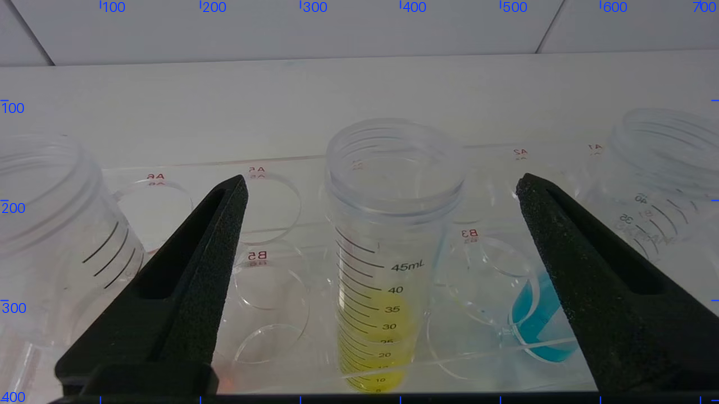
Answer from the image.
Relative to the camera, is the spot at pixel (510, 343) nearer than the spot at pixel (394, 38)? yes
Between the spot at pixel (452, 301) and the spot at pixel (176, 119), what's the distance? 207 millimeters
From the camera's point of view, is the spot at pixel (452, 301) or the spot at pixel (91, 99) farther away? the spot at pixel (91, 99)
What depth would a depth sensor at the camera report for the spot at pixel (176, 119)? 241 millimeters
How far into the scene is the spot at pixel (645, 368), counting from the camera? 66 millimeters
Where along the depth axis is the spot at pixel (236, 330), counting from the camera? 167 millimeters
